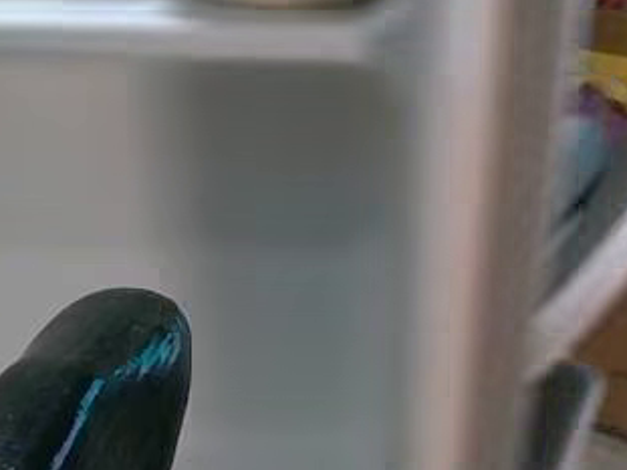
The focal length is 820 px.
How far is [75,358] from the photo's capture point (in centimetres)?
7.7

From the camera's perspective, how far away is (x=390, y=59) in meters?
0.212

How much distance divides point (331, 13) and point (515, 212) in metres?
0.081

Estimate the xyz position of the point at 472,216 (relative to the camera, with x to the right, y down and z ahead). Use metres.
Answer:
(0.043, -0.005, 0.221)

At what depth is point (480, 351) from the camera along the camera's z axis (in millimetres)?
249

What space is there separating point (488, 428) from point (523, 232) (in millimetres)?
74

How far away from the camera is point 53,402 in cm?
7.2

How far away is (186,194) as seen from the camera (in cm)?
30.4

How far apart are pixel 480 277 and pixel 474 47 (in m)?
0.068

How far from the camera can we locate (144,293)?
0.097 metres

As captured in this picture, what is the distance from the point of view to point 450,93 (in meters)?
0.208

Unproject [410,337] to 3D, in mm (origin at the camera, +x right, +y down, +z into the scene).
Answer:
(31, 32, 257)

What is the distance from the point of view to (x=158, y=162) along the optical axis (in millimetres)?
299

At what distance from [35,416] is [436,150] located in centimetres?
16.4

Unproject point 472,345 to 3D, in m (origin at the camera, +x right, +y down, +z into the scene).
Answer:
(0.048, 0.033, 0.243)

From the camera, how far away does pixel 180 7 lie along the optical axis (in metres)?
0.214

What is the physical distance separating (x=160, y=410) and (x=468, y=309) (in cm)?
16.2

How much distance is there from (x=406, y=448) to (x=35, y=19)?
6.73 inches
